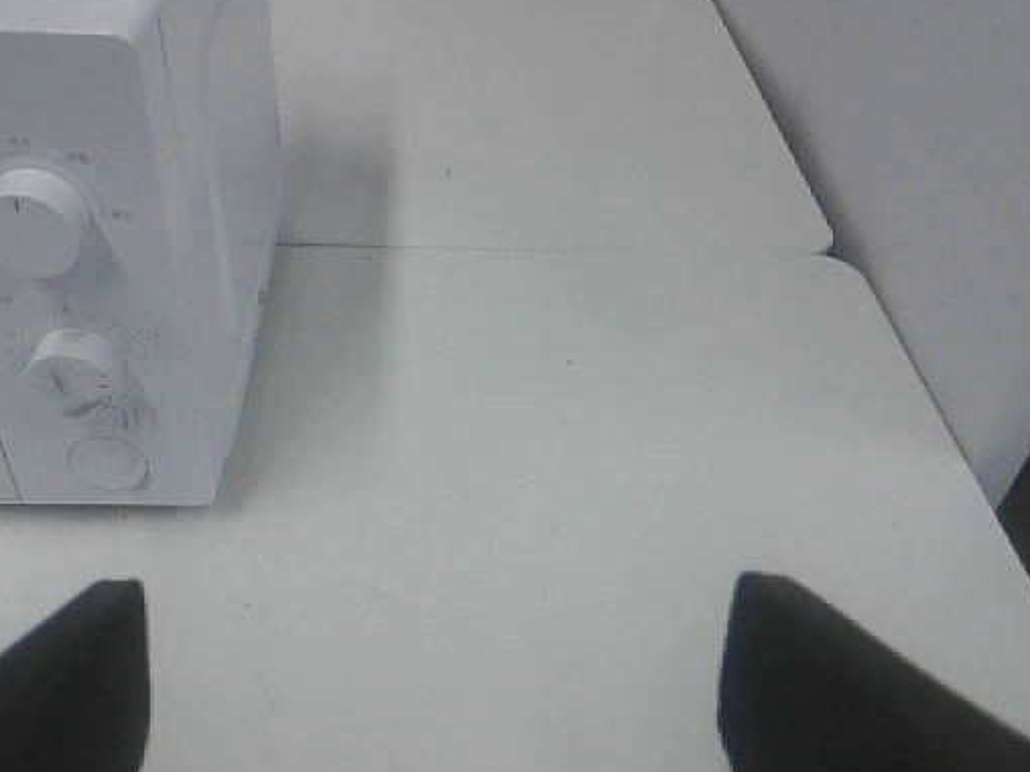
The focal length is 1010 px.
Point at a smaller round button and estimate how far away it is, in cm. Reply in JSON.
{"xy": [108, 464], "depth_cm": 47.2}
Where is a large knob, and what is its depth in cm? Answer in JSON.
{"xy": [33, 220], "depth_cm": 36.3}
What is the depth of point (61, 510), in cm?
51.0
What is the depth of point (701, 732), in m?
0.429
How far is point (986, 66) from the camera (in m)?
0.547
